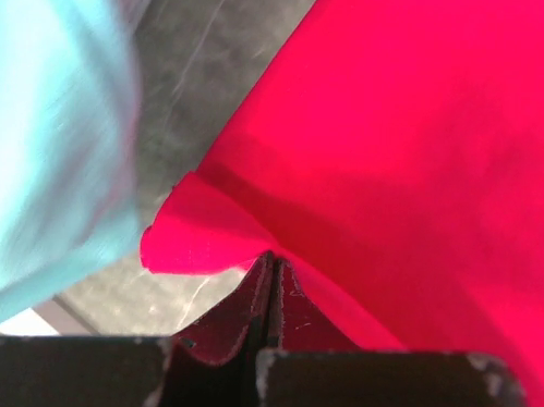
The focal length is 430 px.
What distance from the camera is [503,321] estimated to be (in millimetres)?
179

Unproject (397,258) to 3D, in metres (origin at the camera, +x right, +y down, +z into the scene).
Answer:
(0.055, 0.024, 0.184)

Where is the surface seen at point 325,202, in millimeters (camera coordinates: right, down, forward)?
(23, 0, 185)

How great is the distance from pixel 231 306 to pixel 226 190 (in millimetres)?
96

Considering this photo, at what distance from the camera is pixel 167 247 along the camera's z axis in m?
0.182

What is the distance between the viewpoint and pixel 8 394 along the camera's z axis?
0.032m

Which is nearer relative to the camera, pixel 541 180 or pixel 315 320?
pixel 315 320

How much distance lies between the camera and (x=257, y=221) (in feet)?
0.611

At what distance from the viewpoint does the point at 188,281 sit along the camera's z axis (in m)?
0.247

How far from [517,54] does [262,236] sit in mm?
123

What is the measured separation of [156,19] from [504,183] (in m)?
0.170

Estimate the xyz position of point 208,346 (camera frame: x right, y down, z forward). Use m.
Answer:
(-0.011, 0.025, 0.074)

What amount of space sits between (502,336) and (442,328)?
26 mm

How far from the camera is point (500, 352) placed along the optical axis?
0.596 ft

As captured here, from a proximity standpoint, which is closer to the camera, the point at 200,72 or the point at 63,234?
the point at 63,234

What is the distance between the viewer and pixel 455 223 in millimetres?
177

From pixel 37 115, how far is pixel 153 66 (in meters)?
0.117

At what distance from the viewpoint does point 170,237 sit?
0.594 feet

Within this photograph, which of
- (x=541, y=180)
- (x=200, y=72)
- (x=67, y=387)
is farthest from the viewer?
(x=200, y=72)

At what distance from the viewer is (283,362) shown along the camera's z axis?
33 mm

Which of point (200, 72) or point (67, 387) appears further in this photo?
point (200, 72)

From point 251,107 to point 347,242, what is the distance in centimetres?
7.2

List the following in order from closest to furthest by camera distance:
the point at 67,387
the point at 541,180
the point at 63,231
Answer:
the point at 67,387 < the point at 63,231 < the point at 541,180
